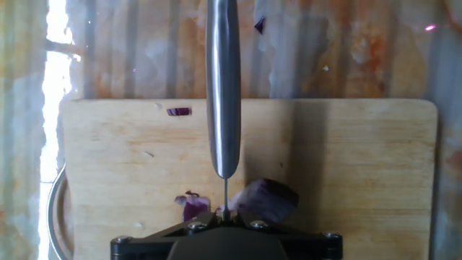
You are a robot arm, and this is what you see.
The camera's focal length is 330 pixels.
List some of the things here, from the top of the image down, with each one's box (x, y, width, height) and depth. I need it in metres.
red onion piece: [254, 17, 12, 18]; 0.302 m
wooden cutting board: [63, 100, 374, 160]; 0.290 m
red onion piece: [167, 108, 25, 8]; 0.292 m
round metal bowl: [47, 165, 27, 95]; 0.327 m
red onion piece: [228, 179, 71, 43]; 0.291 m
red onion piece: [175, 191, 35, 31]; 0.300 m

